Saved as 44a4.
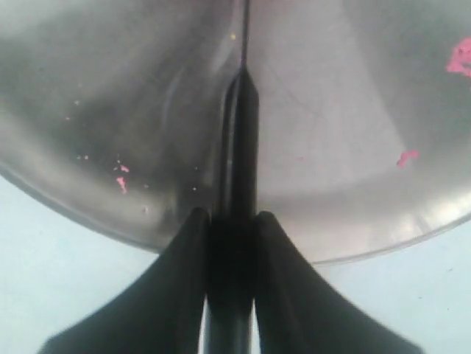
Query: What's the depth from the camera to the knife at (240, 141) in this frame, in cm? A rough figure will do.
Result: The camera sees the knife at (240, 141) at a depth of 12 cm.
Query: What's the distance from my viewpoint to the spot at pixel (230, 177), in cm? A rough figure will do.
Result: From the viewpoint of this photo, the spot at pixel (230, 177) is 12 cm away.
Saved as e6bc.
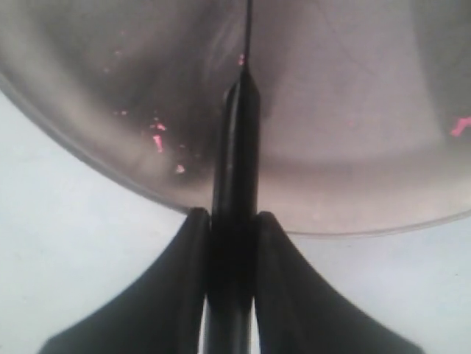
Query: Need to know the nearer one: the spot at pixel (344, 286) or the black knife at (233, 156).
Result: Comparing how far the spot at pixel (344, 286) and the black knife at (233, 156) are from the camera, the nearer is the black knife at (233, 156).
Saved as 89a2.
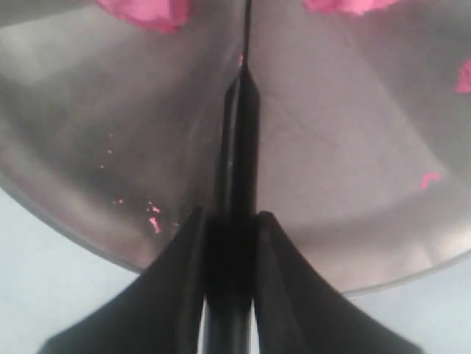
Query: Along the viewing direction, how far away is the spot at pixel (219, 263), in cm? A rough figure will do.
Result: The distance between the camera and the spot at pixel (219, 263) comes out to 9 cm.
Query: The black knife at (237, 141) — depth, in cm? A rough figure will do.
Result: The distance between the camera and the black knife at (237, 141) comes out to 12 cm.
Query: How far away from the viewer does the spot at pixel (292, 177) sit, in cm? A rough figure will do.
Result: The camera sees the spot at pixel (292, 177) at a depth of 14 cm.
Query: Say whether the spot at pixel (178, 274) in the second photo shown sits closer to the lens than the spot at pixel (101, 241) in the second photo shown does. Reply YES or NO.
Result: YES
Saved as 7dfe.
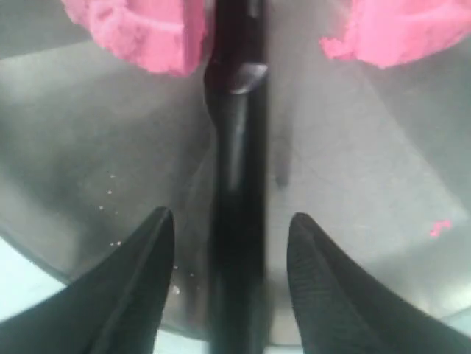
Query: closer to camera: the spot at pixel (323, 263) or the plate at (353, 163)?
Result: Of the plate at (353, 163) and the spot at pixel (323, 263), the one nearer the lens is the spot at pixel (323, 263).
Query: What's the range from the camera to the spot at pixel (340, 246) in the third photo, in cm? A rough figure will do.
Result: The spot at pixel (340, 246) in the third photo sits 14 cm from the camera.
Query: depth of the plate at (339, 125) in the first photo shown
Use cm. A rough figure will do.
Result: The plate at (339, 125) in the first photo shown has a depth from the camera of 13 cm.
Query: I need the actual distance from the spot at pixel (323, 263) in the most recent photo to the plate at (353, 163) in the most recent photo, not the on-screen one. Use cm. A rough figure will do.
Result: Measured point to point, the spot at pixel (323, 263) in the most recent photo and the plate at (353, 163) in the most recent photo are 5 cm apart.
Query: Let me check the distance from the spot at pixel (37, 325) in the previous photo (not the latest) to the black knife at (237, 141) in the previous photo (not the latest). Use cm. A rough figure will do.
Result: The distance separating the spot at pixel (37, 325) in the previous photo (not the latest) and the black knife at (237, 141) in the previous photo (not the latest) is roughly 12 cm.
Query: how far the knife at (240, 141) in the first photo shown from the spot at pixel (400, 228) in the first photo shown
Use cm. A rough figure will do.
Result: From the knife at (240, 141) in the first photo shown to the spot at pixel (400, 228) in the first photo shown it is 8 cm.
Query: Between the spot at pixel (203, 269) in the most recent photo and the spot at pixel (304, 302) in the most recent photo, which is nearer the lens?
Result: Of the spot at pixel (203, 269) in the most recent photo and the spot at pixel (304, 302) in the most recent photo, the one nearer the lens is the spot at pixel (304, 302) in the most recent photo.
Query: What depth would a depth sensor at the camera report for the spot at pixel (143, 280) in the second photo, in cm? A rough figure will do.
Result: The depth at the spot at pixel (143, 280) in the second photo is 8 cm.
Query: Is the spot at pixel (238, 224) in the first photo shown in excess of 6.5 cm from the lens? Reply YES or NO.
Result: YES
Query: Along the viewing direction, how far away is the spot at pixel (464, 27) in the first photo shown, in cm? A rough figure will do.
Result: Measured from the camera, the spot at pixel (464, 27) in the first photo shown is 12 cm away.
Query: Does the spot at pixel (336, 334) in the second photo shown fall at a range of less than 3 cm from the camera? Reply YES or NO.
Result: NO
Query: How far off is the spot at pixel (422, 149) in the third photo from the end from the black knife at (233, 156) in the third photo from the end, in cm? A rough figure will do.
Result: The spot at pixel (422, 149) in the third photo from the end lies at a distance from the black knife at (233, 156) in the third photo from the end of about 7 cm.
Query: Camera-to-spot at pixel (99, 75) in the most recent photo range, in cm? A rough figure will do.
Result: The spot at pixel (99, 75) in the most recent photo appears at a camera distance of 12 cm.
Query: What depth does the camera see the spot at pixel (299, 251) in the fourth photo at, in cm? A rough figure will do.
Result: The depth at the spot at pixel (299, 251) in the fourth photo is 11 cm.
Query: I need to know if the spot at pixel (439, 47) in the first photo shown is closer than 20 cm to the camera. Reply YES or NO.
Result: YES
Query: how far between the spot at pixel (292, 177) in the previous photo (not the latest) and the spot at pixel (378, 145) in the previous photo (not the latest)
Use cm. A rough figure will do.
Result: The vector from the spot at pixel (292, 177) in the previous photo (not the latest) to the spot at pixel (378, 145) in the previous photo (not the latest) has a length of 3 cm.
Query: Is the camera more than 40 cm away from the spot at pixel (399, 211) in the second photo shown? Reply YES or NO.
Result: NO
